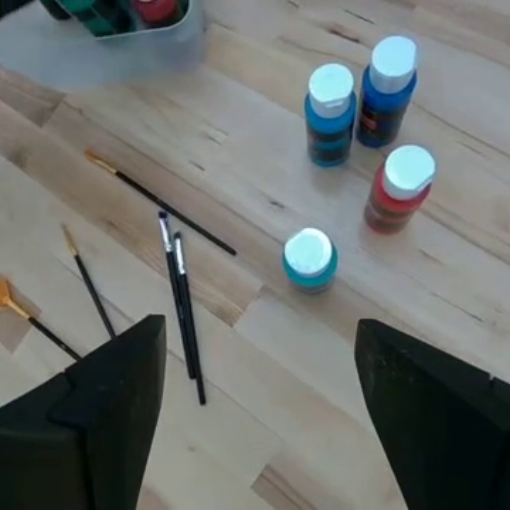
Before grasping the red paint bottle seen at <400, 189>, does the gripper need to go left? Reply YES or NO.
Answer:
NO
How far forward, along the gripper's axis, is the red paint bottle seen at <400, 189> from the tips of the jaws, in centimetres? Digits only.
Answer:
16.2
